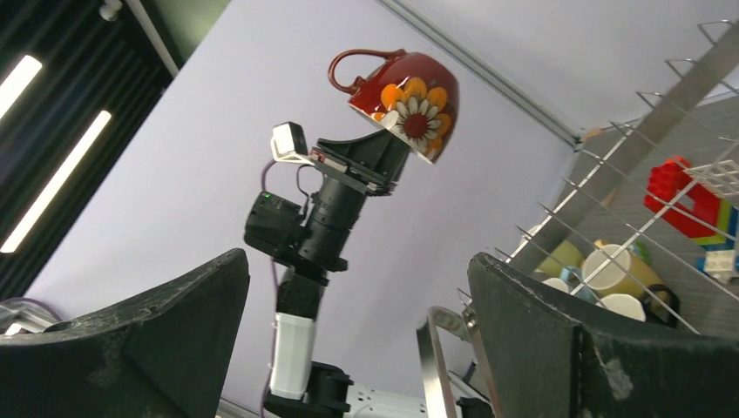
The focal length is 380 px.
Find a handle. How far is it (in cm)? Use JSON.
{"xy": [360, 80], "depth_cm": 35.4}
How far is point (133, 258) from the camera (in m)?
0.776
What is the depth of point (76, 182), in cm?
254.4
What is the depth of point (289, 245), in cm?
44.8
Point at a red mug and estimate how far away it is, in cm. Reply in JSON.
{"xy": [406, 96], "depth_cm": 33.8}
